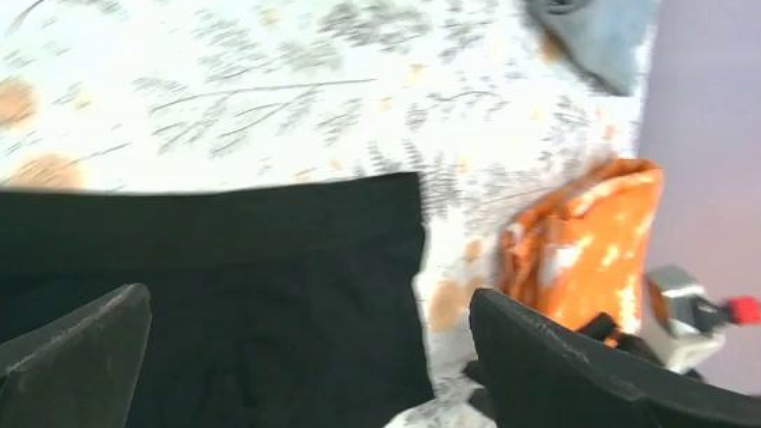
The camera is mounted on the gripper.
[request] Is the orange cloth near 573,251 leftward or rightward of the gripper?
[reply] right
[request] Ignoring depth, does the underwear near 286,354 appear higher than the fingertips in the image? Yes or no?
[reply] no
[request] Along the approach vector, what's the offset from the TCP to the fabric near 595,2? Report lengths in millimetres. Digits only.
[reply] 354
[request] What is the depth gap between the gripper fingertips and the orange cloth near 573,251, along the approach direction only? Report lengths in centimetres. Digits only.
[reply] 21.3
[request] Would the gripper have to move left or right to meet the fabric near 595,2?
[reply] right
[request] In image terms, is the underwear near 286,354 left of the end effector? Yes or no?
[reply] yes
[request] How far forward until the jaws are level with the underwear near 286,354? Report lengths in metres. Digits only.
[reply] 0.085
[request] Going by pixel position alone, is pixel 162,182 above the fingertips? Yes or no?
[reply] yes
